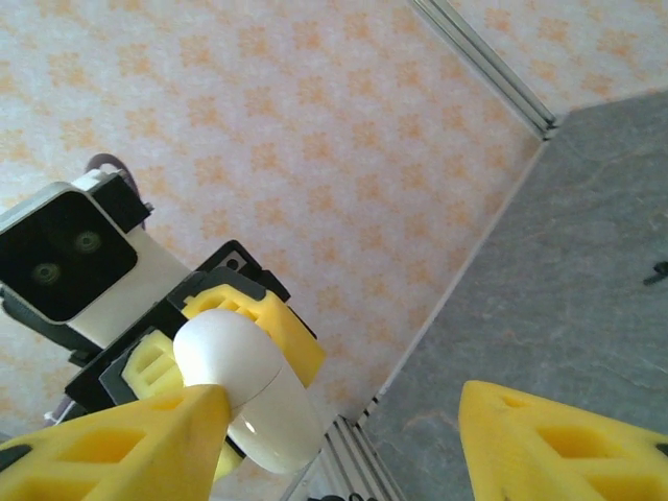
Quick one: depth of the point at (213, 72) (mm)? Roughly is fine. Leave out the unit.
663
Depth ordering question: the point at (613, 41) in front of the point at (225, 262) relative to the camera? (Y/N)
N
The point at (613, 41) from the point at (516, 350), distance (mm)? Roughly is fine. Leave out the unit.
476
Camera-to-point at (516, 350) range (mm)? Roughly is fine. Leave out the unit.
551
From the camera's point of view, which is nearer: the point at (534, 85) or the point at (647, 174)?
point at (647, 174)
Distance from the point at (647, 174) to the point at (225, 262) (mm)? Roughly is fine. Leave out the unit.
585
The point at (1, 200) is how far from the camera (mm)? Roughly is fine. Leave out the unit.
605
